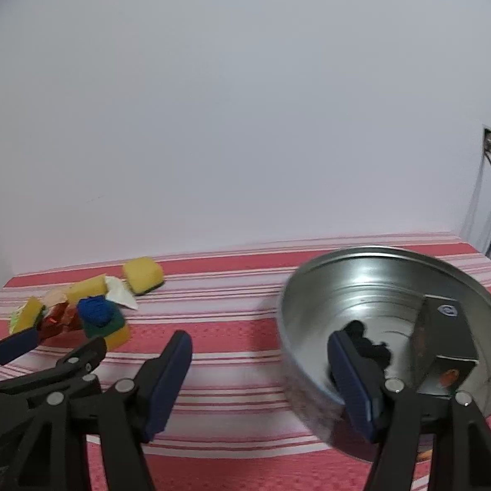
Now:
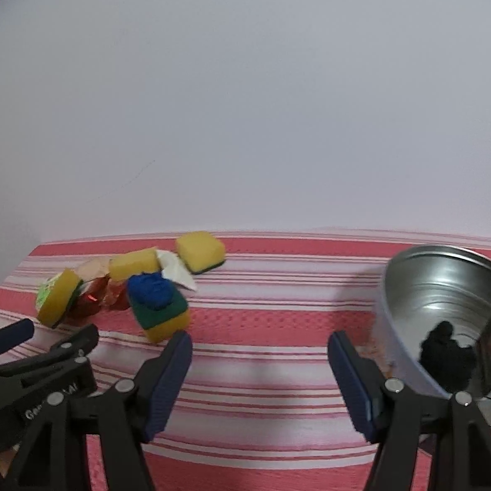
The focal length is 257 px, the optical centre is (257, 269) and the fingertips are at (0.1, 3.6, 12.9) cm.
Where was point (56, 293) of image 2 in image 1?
[23, 318]
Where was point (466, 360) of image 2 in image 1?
[377, 358]
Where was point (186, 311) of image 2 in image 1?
[123, 327]
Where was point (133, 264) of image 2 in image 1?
[86, 289]
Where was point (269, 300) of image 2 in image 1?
[198, 314]
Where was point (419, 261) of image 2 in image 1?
[341, 264]
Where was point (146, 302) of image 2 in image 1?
[92, 321]
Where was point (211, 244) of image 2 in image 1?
[151, 268]
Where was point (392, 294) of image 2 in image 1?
[310, 300]
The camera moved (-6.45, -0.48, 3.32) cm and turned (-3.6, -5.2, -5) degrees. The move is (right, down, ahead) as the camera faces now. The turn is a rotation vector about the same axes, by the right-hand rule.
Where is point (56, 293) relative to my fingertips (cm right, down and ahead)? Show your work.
In image 1: (23, 318)
Lens distortion: too large to triangulate
Depth by eye ~ 22.6 cm
Right of the camera ~ -22.9 cm
Down from the camera ~ 2.6 cm
From the fingertips = (right, down, depth) - fingertips = (-22.9, 2.6, 22.6) - (0.1, 3.6, 12.9) = (-23.0, -1.0, 9.7) cm
Would closing now pinch that exact spot? no
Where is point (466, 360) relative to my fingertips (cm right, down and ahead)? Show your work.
In image 1: (377, 358)
Lens distortion: too large to triangulate
Depth by eye ~ 15.4 cm
Right of the camera ~ 17.7 cm
Down from the camera ~ 7.7 cm
From the fingertips = (right, down, depth) - fingertips = (17.7, 7.7, 15.4) - (0.1, 3.6, 12.9) = (17.6, 4.1, 2.5) cm
Would closing now pinch that exact spot? no
